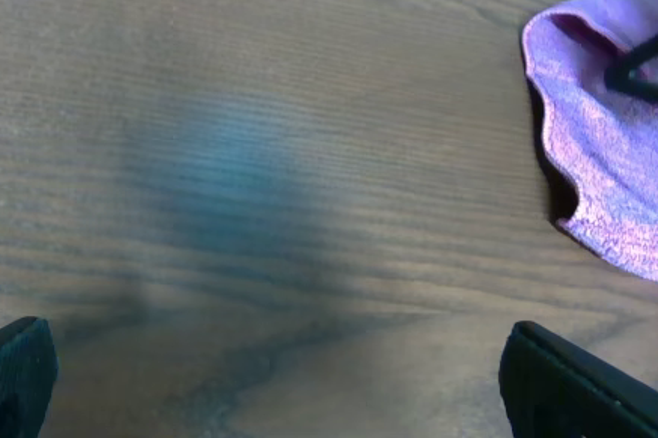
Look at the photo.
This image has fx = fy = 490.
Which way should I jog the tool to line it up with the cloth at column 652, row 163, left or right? It's right for the cloth at column 652, row 163.
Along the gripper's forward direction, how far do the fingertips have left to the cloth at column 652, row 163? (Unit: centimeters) 18.7 centimeters.
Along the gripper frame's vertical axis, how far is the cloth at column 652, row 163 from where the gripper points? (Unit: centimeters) Move the gripper 4.9 centimeters down.
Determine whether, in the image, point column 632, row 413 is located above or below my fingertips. In the image, point column 632, row 413 is below the fingertips.
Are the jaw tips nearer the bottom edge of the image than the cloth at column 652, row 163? Yes.
